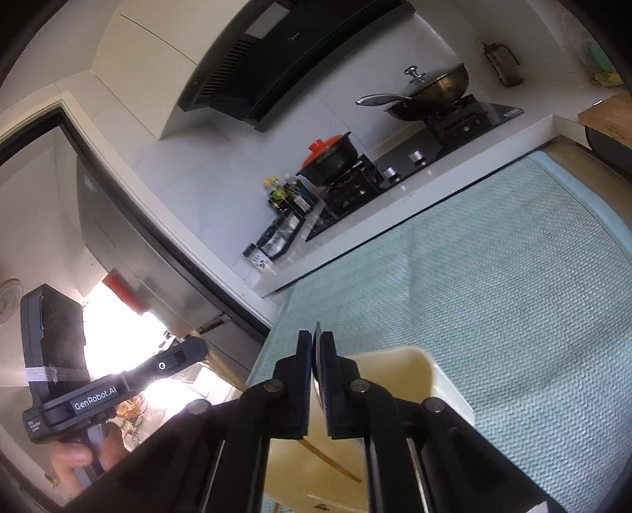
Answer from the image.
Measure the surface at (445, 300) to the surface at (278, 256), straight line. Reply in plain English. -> Estimated: 68.6cm.
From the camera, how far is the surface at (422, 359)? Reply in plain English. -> 13.5cm, roughly.
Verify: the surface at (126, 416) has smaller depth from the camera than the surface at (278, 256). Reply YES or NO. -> NO
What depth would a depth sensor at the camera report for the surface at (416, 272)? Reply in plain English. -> Looks like 38.9cm.
